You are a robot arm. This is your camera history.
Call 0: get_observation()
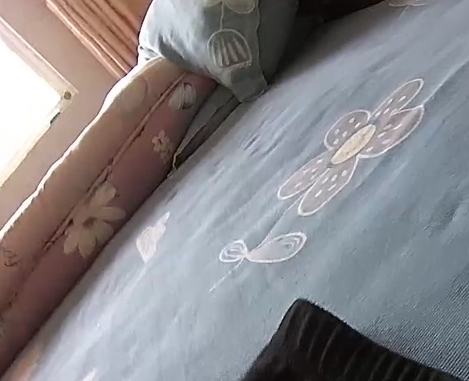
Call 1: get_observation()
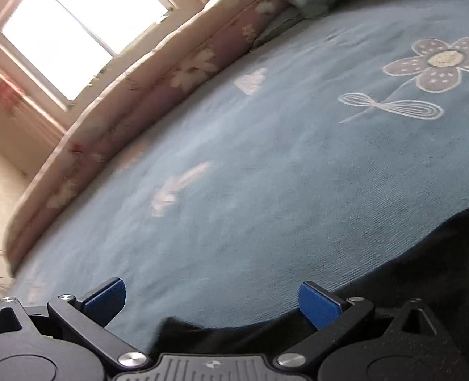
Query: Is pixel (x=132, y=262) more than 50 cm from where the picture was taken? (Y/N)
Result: N
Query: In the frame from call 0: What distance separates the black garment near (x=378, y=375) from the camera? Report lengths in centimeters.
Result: 15.5 cm
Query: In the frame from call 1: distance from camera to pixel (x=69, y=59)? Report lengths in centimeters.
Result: 200.1 cm
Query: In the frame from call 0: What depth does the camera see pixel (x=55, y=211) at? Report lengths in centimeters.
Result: 100.6 cm
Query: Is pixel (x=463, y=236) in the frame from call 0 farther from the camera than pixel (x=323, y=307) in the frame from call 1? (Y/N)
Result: Y
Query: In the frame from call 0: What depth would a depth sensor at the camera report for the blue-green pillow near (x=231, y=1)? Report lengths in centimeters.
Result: 85.2 cm
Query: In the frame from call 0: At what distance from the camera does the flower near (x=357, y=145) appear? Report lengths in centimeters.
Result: 39.7 cm
